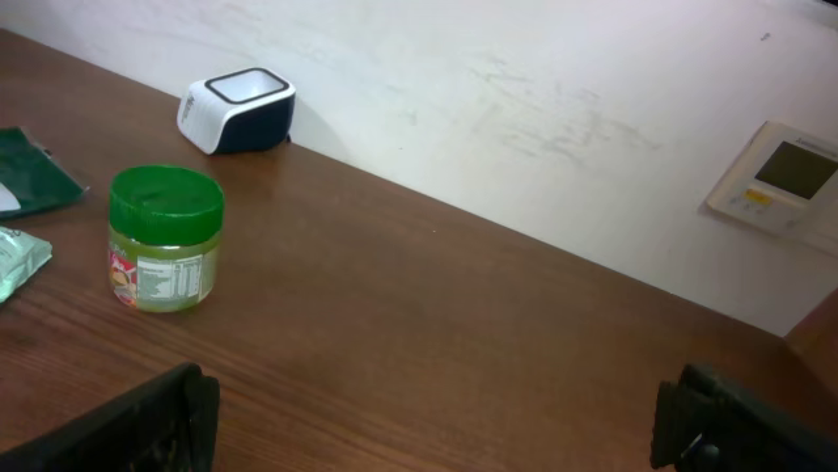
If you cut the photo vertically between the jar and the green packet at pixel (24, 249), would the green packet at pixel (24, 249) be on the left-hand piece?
yes
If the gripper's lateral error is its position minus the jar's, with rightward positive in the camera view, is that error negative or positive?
positive
